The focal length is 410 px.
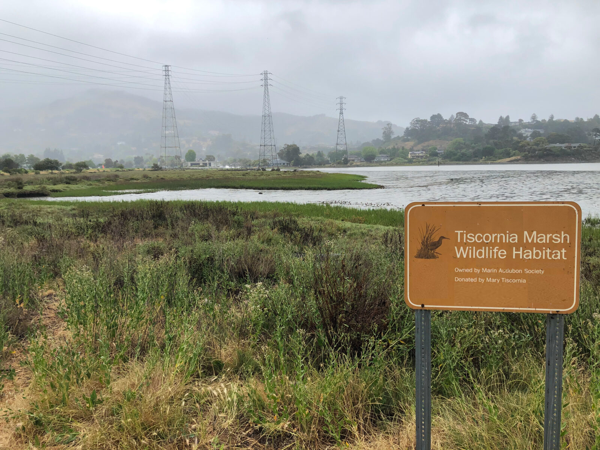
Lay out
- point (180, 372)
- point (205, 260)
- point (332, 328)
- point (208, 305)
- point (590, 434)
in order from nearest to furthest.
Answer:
point (590, 434), point (180, 372), point (332, 328), point (208, 305), point (205, 260)

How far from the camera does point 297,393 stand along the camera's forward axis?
3031 millimetres

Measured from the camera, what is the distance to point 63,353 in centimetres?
383

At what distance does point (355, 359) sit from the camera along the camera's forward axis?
12.9 feet

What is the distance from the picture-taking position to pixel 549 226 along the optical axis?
7.43 feet

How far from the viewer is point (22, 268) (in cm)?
640

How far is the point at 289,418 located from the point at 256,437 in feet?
1.11

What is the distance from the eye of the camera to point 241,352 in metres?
4.09

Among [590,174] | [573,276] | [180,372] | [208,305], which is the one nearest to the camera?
[573,276]

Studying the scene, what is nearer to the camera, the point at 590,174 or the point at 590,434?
the point at 590,434

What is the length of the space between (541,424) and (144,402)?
282 cm

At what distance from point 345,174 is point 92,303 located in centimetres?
7373

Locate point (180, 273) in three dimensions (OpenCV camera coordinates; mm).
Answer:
(-1651, 664, 5648)

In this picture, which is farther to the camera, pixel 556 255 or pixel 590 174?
pixel 590 174

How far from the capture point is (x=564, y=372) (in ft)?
9.83

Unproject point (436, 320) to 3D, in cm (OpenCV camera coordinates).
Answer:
(139, 97, 419)

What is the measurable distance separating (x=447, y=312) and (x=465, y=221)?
2537 millimetres

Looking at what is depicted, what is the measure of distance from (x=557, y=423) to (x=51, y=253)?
8.83 metres

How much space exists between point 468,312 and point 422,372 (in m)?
2.30

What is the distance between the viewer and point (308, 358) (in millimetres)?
4152

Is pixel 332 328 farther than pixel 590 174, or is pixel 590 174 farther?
pixel 590 174

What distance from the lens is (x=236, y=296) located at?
18.7ft

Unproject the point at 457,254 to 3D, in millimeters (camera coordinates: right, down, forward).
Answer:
(901, 169, 2348)
